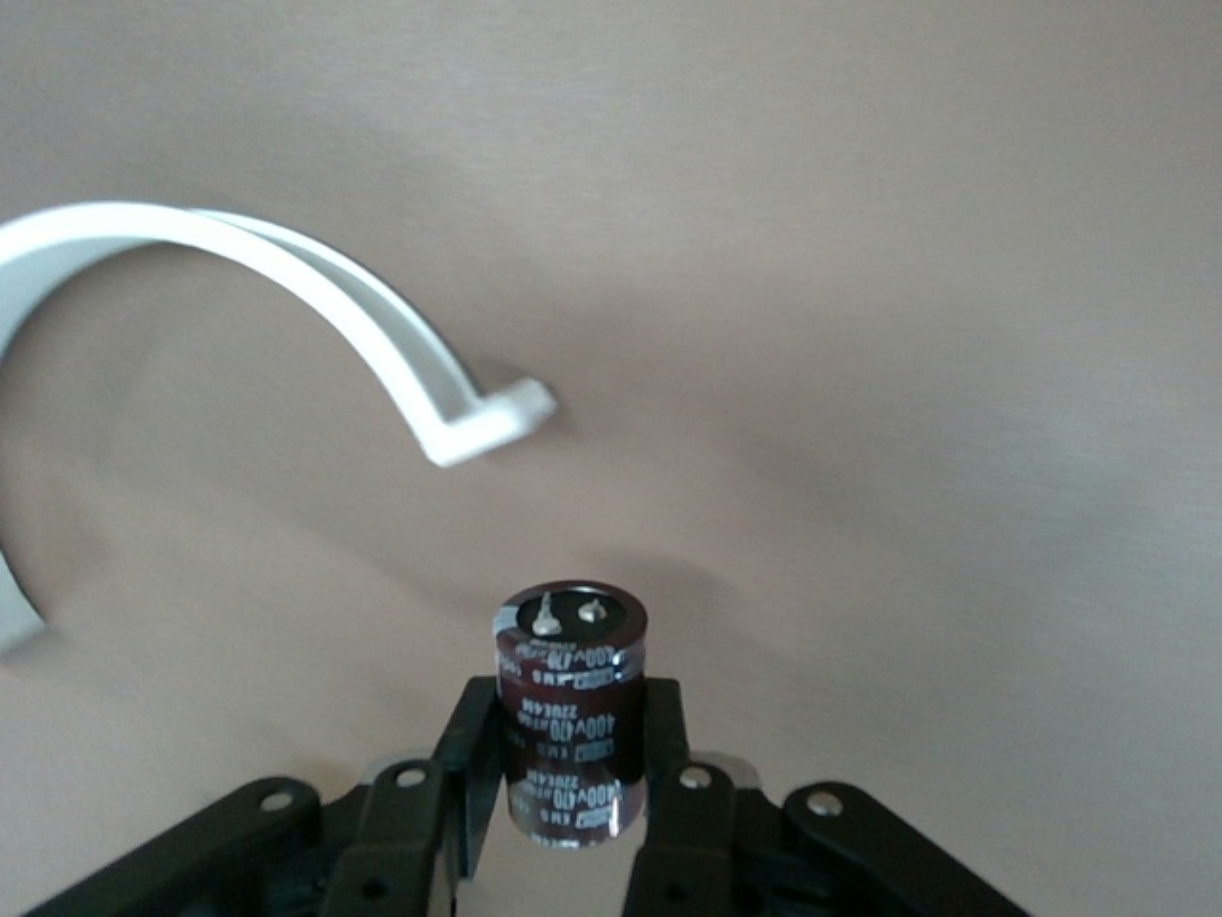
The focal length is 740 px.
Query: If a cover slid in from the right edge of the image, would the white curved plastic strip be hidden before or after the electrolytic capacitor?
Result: after
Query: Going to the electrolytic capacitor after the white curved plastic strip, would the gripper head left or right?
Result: right
